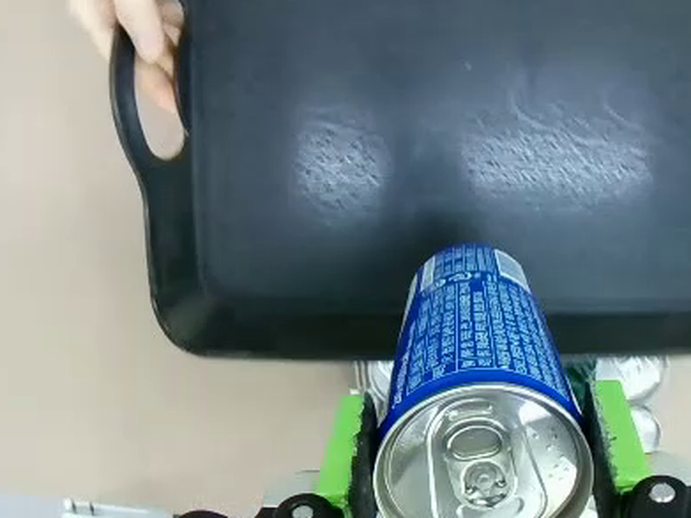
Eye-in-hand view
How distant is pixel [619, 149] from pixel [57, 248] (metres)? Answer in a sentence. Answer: Pixel [57, 248] and pixel [619, 149] sit about 0.482 m from each other.
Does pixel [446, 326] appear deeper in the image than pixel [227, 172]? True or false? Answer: False.
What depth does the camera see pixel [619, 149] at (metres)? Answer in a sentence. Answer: From the viewpoint of this photo, pixel [619, 149] is 0.311 m away.
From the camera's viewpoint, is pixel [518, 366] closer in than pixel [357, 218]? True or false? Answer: True.
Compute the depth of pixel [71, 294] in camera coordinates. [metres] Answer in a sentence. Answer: From where the picture was taken, pixel [71, 294] is about 0.564 m away.
